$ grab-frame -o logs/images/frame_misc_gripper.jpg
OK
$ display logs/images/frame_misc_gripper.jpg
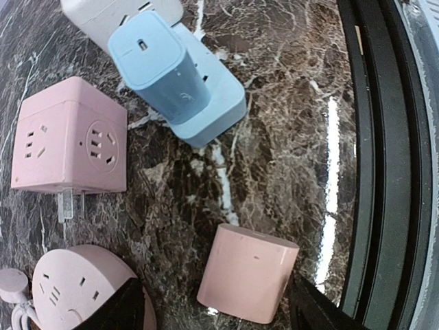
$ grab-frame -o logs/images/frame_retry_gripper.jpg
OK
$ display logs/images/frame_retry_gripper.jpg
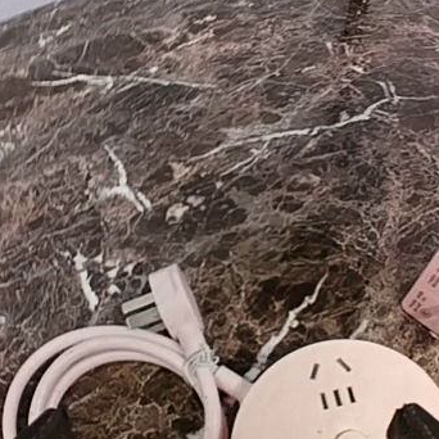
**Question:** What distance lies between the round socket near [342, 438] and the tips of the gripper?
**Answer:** about 93 millimeters

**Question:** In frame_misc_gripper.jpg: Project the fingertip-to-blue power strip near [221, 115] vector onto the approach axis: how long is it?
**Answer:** about 56 millimeters

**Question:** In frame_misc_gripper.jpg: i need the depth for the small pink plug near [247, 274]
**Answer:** about 101 millimeters

